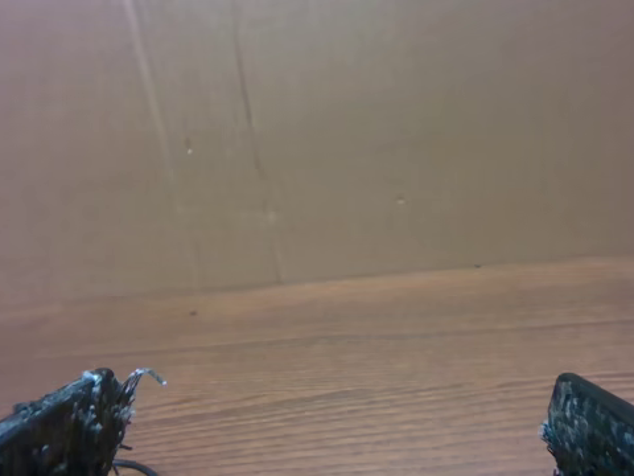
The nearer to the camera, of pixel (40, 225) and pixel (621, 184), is pixel (621, 184).
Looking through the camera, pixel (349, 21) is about 53.6 cm away.
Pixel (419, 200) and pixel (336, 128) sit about 15.3 cm from each other.
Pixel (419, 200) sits 59.8 cm from the camera.
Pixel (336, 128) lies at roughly 58.4 cm from the camera.
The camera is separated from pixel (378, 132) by 57.6 cm.
